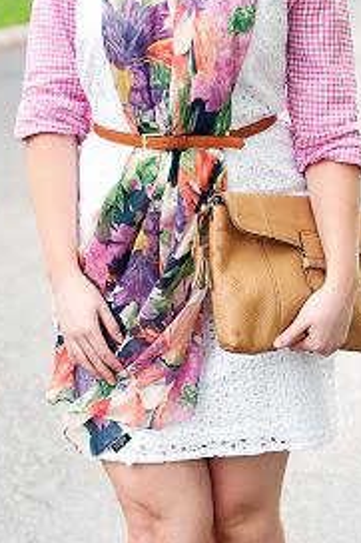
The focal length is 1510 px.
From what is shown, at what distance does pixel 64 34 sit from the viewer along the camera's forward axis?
105 inches

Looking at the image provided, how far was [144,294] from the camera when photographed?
260 centimetres

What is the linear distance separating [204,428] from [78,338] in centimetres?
27

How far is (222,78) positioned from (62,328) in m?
0.52

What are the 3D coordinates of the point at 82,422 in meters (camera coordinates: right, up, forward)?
(-0.17, -0.26, 2.66)

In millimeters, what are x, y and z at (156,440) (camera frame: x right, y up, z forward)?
(-41, -288, 2583)

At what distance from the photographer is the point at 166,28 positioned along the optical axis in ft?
8.26

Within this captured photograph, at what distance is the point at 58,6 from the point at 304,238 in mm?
592

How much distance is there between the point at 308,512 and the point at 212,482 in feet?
5.91

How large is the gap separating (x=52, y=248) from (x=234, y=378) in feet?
1.27

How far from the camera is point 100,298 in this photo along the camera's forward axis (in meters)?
2.61

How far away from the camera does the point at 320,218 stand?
8.51 ft

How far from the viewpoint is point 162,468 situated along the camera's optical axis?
2596 millimetres

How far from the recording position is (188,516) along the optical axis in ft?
8.57

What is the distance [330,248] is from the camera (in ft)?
8.44

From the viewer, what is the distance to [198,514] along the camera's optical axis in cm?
262

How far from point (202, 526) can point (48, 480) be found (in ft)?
7.02

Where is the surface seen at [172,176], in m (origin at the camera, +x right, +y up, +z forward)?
(-0.01, 0.16, 2.55)
